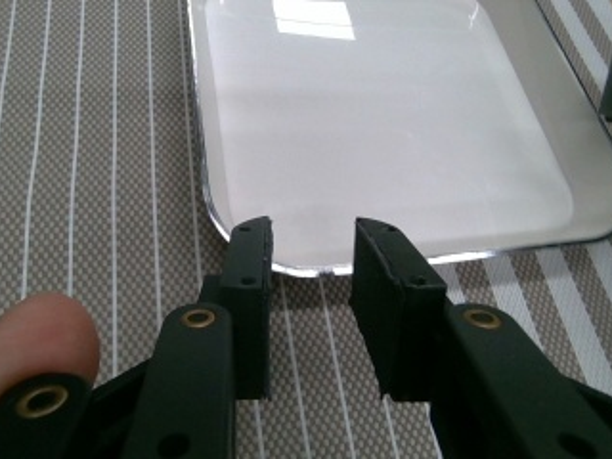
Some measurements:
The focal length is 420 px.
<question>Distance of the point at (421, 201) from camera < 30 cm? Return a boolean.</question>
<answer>True</answer>
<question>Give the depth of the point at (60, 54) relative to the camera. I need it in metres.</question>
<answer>Around 0.15 m.</answer>
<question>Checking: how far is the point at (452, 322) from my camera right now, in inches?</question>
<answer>Around 3 in.</answer>
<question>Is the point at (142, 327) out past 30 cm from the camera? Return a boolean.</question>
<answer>False</answer>
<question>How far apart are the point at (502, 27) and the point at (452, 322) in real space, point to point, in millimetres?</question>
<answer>Around 185 mm.</answer>
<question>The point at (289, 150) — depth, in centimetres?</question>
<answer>Around 15 cm.</answer>
